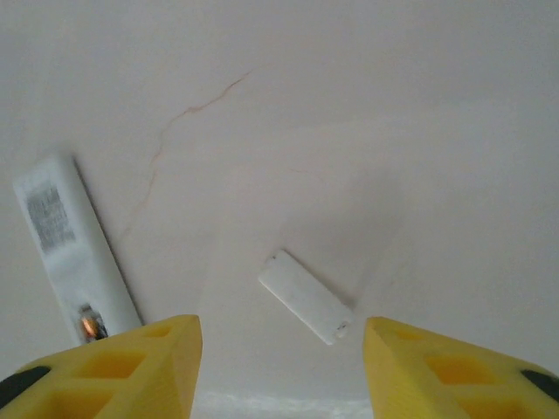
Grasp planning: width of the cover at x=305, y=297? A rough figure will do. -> Roughly 3 centimeters
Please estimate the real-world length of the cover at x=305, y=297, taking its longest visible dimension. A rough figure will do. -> Roughly 6 centimeters
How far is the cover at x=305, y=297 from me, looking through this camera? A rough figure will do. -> Roughly 21 centimeters
